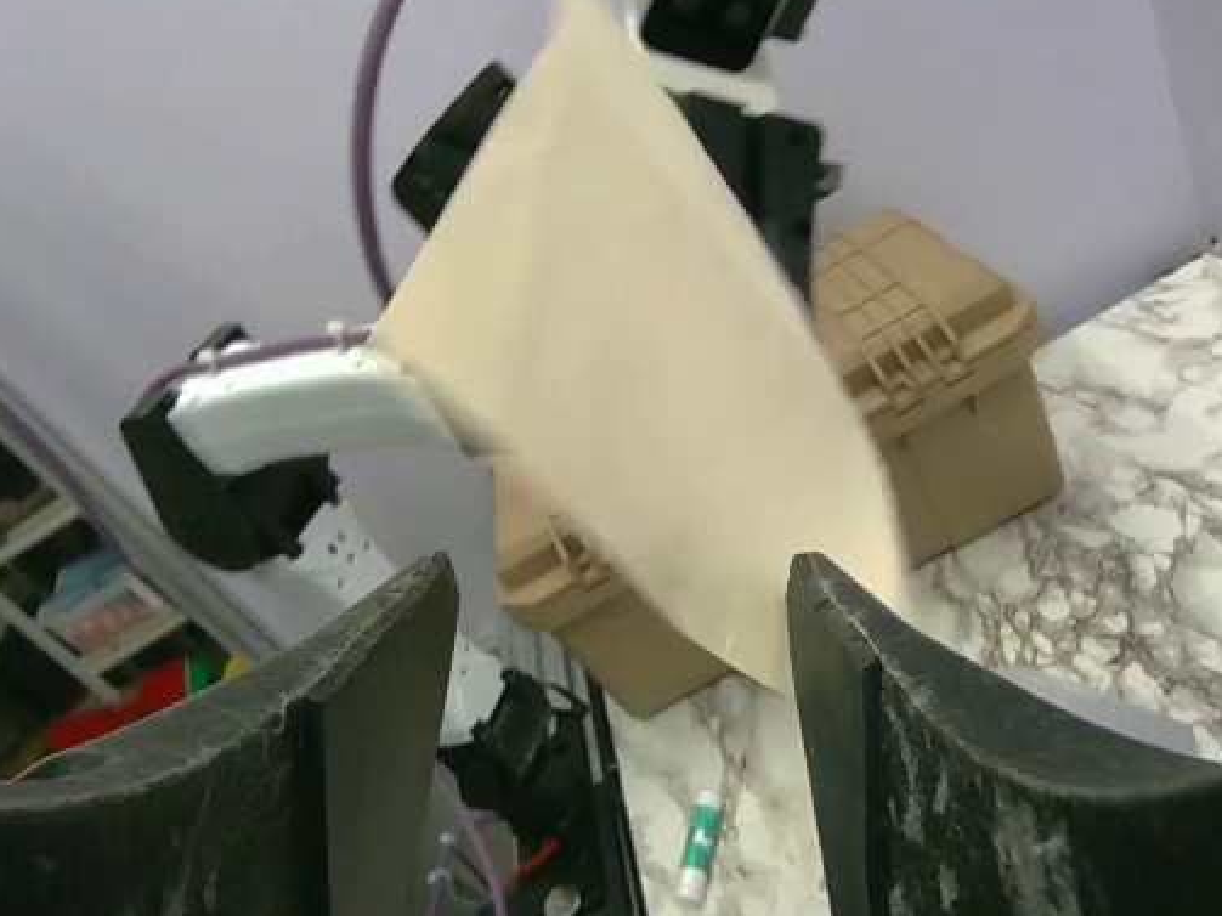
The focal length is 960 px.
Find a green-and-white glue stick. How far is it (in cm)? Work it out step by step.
Location: (705, 824)
Opposite edges: (687, 901), (713, 790)
Size in pixels = √((713 - 687)² + (901 - 790)²) = 114 px
True size ≈ 8.0 cm
Distance from the camera = focal length · true size / size in pixels = 960 · 8.0 / 114 = 67.4 cm
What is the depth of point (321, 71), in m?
0.750
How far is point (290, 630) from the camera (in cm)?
93.0
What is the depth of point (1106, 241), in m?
0.958
